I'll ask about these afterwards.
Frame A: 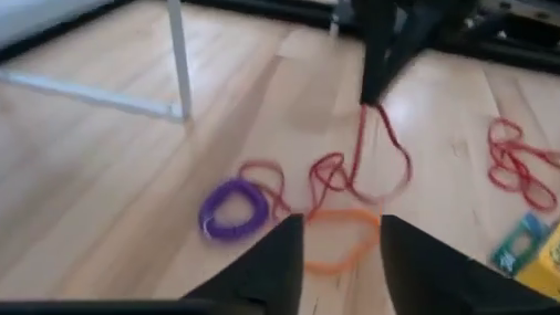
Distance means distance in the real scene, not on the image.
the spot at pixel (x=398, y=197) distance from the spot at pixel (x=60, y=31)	44.9cm
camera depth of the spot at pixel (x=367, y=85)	18.7cm
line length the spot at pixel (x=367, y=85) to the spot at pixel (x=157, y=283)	16.5cm
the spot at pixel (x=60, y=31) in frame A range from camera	46.7cm
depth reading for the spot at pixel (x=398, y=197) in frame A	27.8cm
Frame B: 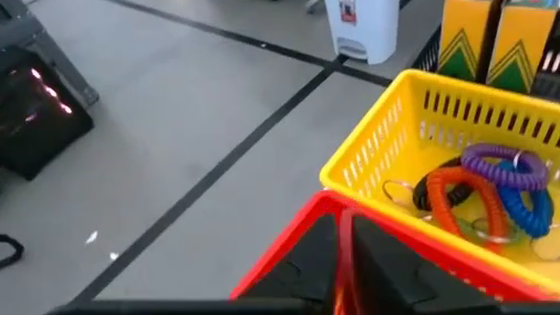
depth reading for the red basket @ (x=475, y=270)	14.7cm
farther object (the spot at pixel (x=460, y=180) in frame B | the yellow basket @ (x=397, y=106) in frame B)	the yellow basket @ (x=397, y=106) in frame B
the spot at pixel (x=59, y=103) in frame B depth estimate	209.4cm
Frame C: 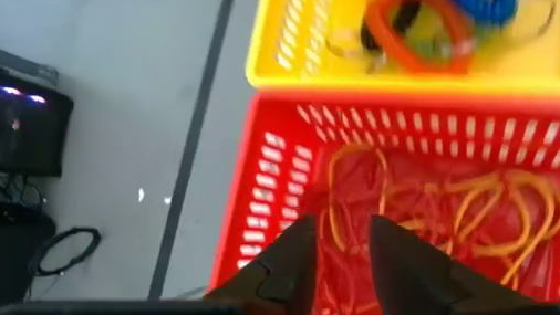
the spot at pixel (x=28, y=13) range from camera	259.7cm
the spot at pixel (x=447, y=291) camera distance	5.8cm
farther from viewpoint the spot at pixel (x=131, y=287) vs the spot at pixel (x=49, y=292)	the spot at pixel (x=49, y=292)
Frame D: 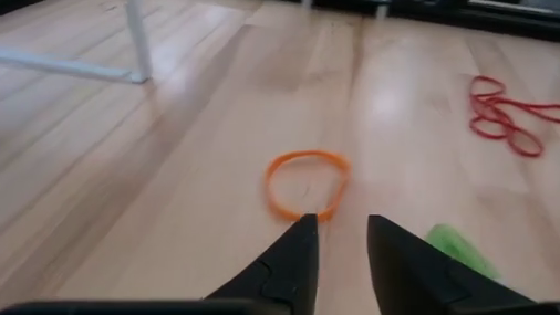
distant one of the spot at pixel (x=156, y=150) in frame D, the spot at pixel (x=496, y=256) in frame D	the spot at pixel (x=156, y=150) in frame D
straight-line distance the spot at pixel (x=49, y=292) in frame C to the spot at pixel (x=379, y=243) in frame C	228.4cm
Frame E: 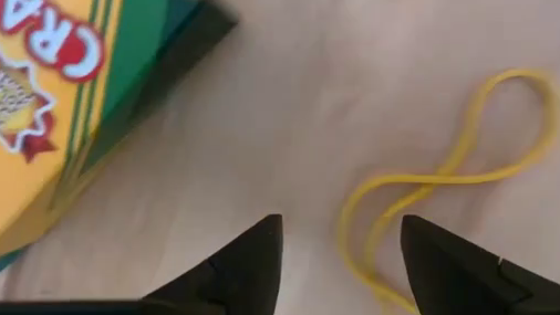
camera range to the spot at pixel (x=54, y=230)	12.2cm
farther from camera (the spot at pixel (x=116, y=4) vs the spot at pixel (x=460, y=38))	the spot at pixel (x=460, y=38)
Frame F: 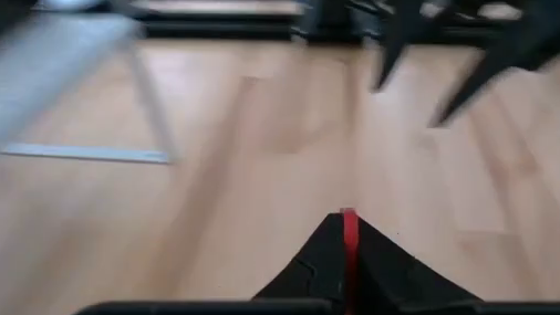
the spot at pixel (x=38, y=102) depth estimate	20.7cm
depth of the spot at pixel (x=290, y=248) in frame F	27.6cm
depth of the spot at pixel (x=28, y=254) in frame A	22.5cm
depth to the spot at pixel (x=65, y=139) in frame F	40.6cm
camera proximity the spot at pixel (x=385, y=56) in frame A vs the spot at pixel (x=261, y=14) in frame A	the spot at pixel (x=385, y=56) in frame A
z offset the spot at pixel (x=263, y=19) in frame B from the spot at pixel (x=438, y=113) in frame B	237.4cm
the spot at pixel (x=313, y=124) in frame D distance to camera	28.3cm
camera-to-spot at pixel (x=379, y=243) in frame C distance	8.9cm
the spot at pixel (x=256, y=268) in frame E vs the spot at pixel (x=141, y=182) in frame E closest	the spot at pixel (x=256, y=268) in frame E
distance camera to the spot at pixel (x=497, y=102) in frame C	12.2cm
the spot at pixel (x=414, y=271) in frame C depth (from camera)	6.7cm
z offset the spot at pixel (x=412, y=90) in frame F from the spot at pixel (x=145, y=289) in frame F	17.8cm
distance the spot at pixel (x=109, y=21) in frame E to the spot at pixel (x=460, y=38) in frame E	9.2cm
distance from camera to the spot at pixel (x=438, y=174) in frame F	32.3cm
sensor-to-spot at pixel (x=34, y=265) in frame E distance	12.5cm
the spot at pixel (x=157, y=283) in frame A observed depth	21.3cm
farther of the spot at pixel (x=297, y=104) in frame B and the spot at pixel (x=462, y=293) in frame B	the spot at pixel (x=297, y=104) in frame B
